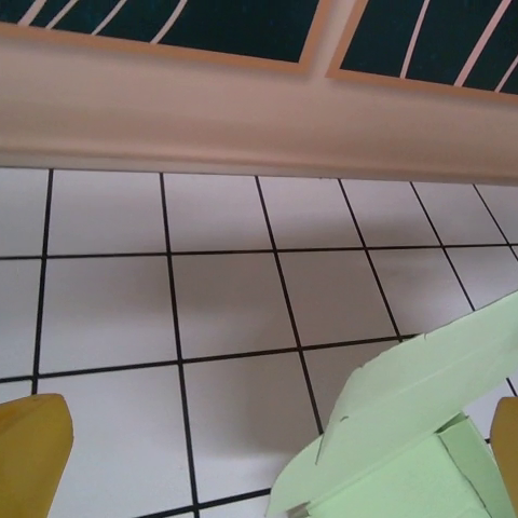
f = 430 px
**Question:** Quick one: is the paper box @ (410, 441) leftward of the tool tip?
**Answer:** No

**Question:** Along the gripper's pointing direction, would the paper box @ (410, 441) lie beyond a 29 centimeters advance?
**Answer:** No

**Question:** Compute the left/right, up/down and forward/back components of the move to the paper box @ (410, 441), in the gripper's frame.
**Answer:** 9.9 centimeters to the right, then 18.9 centimeters down, then 15.5 centimeters forward

